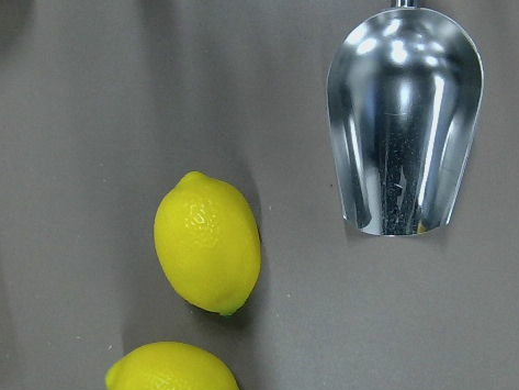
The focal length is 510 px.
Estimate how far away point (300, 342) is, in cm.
35.9
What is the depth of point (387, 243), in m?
0.355
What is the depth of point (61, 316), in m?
0.367
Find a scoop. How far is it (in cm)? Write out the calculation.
Pixel: (406, 138)
Opposite edges: (327, 82), (482, 82)
Size in pixels = 482 − 327 = 155 px
Real size ≈ 9.6 cm
Distance = focal length × real size / size in pixels = 510 × 9.6 / 155 = 31.6 cm
